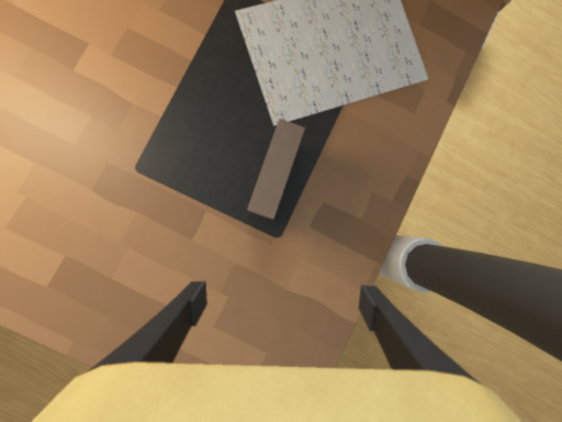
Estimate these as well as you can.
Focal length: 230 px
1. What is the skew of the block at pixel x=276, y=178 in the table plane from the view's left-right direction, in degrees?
71
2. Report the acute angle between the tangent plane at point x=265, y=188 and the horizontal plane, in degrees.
0
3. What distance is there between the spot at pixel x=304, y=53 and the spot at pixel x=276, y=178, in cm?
25.3
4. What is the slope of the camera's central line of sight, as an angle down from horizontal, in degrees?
85
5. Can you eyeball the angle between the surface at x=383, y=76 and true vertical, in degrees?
90
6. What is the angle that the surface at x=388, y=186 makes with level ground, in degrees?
0
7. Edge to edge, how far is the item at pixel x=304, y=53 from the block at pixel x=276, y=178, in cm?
2.1
